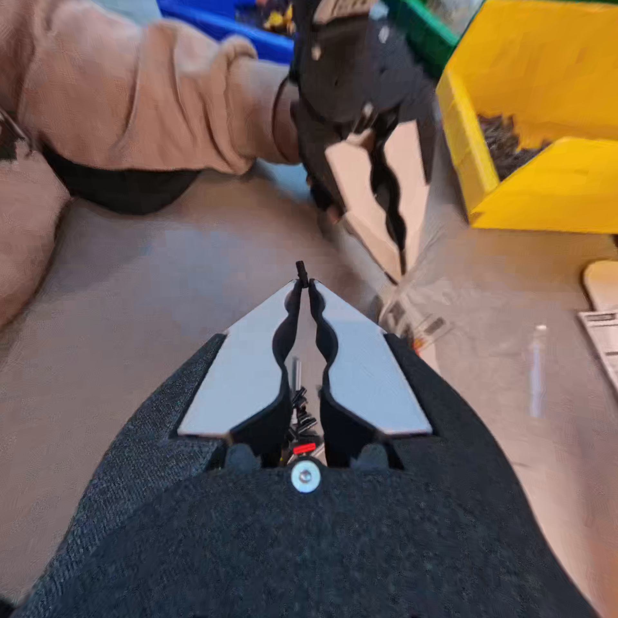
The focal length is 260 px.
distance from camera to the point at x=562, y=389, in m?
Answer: 0.215 metres
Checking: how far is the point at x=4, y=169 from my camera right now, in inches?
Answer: 8.4 inches
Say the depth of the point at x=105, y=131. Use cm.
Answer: 23.8 centimetres
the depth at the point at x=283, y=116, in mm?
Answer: 209 millimetres
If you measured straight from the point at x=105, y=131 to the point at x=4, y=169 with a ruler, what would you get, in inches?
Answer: 3.3 inches
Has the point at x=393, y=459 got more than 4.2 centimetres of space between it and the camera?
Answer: yes
